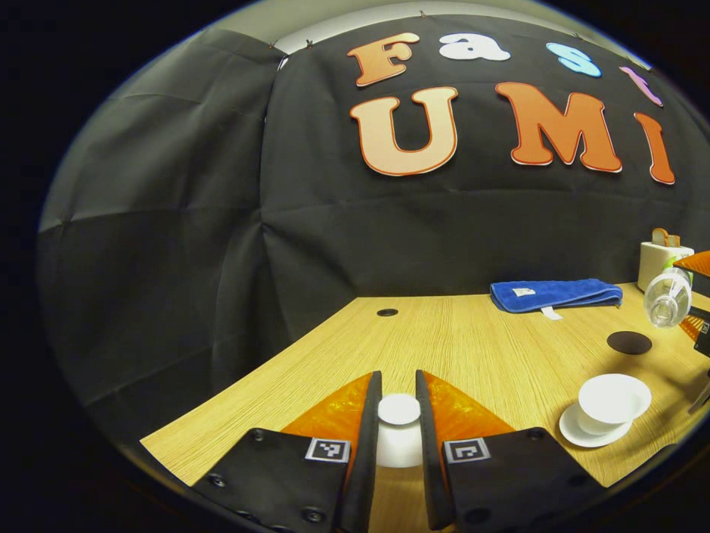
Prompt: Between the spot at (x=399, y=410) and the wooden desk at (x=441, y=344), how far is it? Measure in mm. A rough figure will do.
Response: 349 mm

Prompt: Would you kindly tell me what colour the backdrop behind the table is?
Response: Black

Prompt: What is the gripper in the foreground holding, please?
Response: A white cylindrical object

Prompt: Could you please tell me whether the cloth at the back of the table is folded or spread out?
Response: Folded

